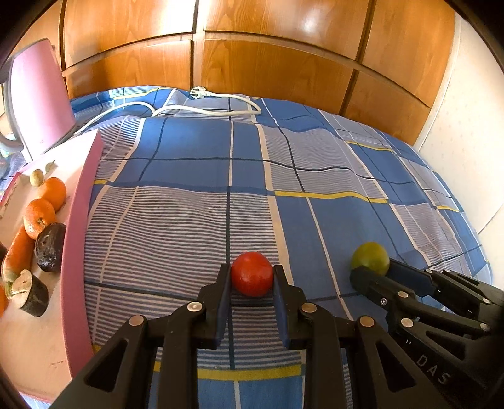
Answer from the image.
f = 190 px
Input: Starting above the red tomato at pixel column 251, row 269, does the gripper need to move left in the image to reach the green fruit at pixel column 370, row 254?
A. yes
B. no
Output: B
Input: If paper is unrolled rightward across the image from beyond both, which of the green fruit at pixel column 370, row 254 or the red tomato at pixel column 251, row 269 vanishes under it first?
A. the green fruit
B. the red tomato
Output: B
